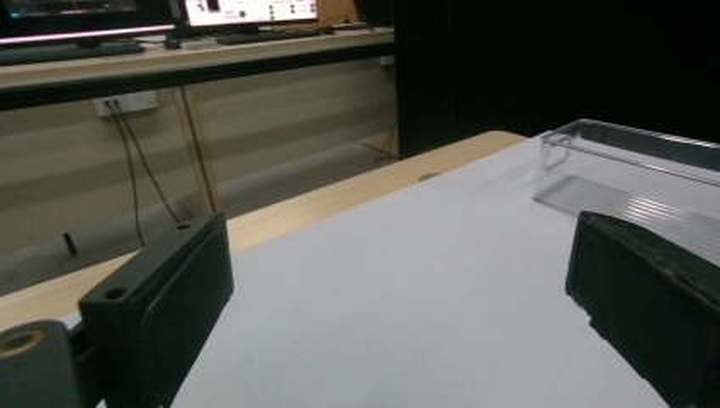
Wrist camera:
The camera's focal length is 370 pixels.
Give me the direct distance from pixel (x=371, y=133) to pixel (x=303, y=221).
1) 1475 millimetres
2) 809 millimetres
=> 1) 1475 millimetres
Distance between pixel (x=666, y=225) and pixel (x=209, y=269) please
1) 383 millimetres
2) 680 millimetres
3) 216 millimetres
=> 1) 383 millimetres
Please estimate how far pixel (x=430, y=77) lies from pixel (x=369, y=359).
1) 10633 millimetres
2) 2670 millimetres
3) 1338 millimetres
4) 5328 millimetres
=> 3) 1338 millimetres
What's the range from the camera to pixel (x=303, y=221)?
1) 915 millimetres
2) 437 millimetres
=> 2) 437 millimetres
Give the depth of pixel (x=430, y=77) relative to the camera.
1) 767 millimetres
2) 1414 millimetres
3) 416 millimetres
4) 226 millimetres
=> 2) 1414 millimetres
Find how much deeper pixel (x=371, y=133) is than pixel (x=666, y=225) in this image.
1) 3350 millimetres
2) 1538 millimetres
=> 2) 1538 millimetres
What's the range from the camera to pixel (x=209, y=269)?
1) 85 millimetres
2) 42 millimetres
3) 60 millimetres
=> 1) 85 millimetres
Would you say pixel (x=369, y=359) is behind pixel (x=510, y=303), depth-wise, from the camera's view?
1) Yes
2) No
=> 2) No
